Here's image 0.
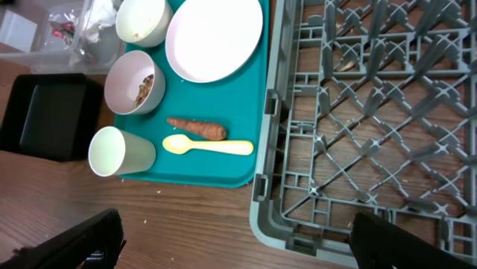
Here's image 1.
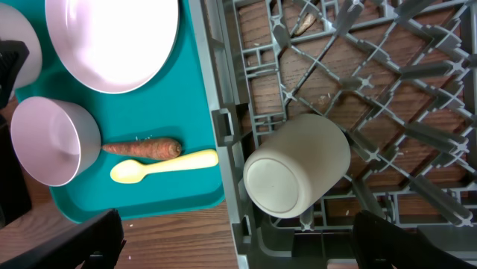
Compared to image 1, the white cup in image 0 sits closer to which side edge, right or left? left
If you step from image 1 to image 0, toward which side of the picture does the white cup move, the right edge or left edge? left edge
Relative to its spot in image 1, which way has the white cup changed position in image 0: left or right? left
